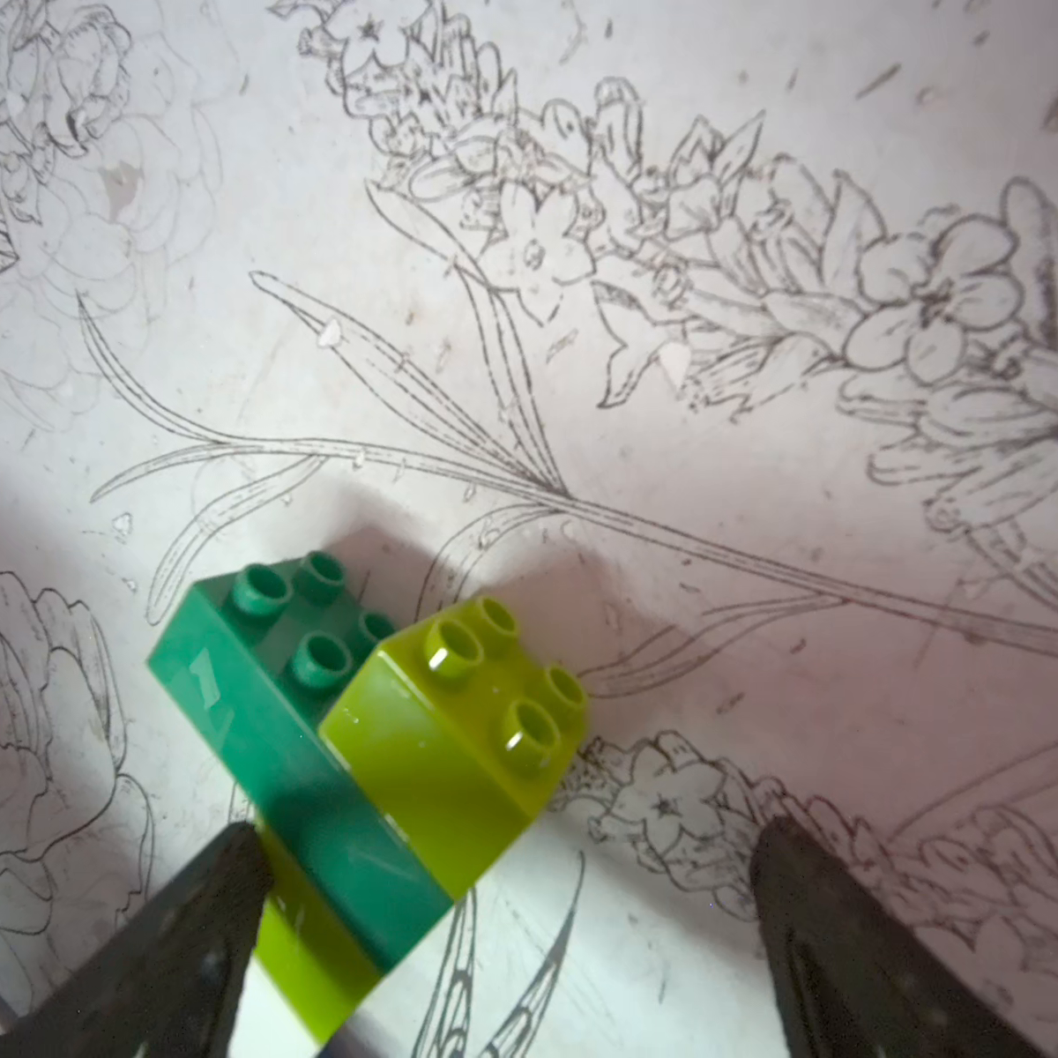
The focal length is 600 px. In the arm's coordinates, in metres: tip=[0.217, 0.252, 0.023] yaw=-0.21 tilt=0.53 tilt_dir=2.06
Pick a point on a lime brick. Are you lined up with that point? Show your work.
Lime brick: at (457, 729)
Going straight down, the gripper lands at: (514, 857)
Offset right in the picture ≈ -0.004 m
Offset up in the picture ≈ 0.024 m
Picture right, in the arm's axes = (cos(yaw), sin(yaw)) = (cos(-0.21), sin(-0.21)) = (0.978, -0.208)
Picture up, in the arm's axes = (-sin(yaw), cos(yaw)) = (0.208, 0.978)
Move = offset right × picture right + offset up × picture up = -0.004 × (0.978, -0.208) + 0.024 × (0.208, 0.978) = (0.001, 0.024) m
Target = tip + move = (0.217, 0.252) + (0.001, 0.024) = (0.218, 0.276) m
Distance to move = √(0.001² + 0.024²) = 0.024 m
Lined up (within 0.02 m)? 0.024 ≥ 0.02, so no
